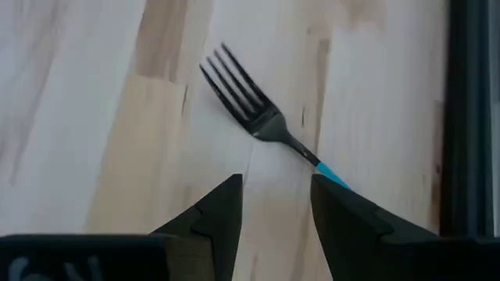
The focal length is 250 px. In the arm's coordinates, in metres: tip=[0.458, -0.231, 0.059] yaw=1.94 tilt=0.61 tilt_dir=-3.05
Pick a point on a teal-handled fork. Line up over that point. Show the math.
Teal-handled fork: pixel (258, 117)
Where the gripper would land: (255, 189)
Gap right in the picture ≈ 0.001 m
Gap up in the picture ≈ 0.046 m
Picture right, in the arm's axes = (cos(yaw), sin(yaw)) = (cos(1.94), sin(1.94)) = (-0.361, 0.933)
Picture up, in the arm's axes = (-sin(yaw), cos(yaw)) = (-0.933, -0.361)
Move = gap right × picture right + gap up × picture up = 0.001 × (-0.361, 0.933) + 0.046 × (-0.933, -0.361) = (-0.043, -0.016) m
New position = tip + move = (0.458, -0.231) + (-0.043, -0.016) = (0.415, -0.247) m
Distance to move = √((-0.043)² + (-0.016)²) = 0.046 m
Lined up before the move (within 0.02 m)? 0.046 ≥ 0.02, so no
